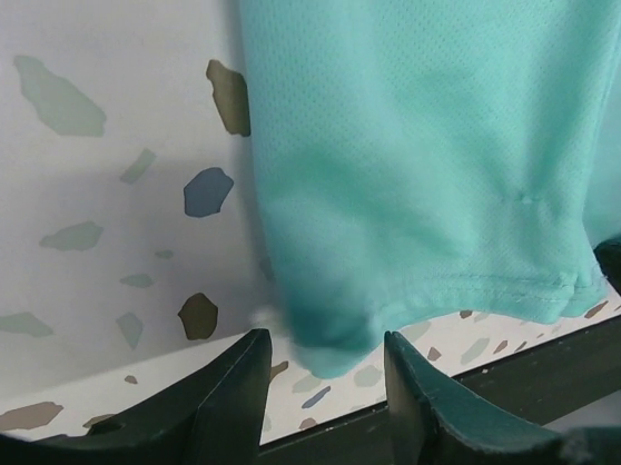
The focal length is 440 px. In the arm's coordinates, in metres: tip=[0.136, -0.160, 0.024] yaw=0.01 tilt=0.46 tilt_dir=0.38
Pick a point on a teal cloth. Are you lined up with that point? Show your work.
Teal cloth: pixel (450, 145)
Spot straight below the gripper: (317, 322)
Offset right in the image ≈ 0.049 m
Offset up in the image ≈ 0.056 m
Image right, in the arm's axes = (cos(yaw), sin(yaw)) = (cos(0.01), sin(0.01)) = (1.000, 0.010)
Image up, in the arm's axes = (-sin(yaw), cos(yaw)) = (-0.010, 1.000)
Move = offset right * image right + offset up * image up = 0.049 * (1.000, 0.010) + 0.056 * (-0.010, 1.000) = (0.048, 0.056) m
Goal = tip + move = (0.136, -0.160) + (0.048, 0.056) = (0.184, -0.104) m
Distance to move = sqrt(0.048^2 + 0.056^2) = 0.074 m
Lined up (within 0.02 m)? 0.074 >= 0.02, so no
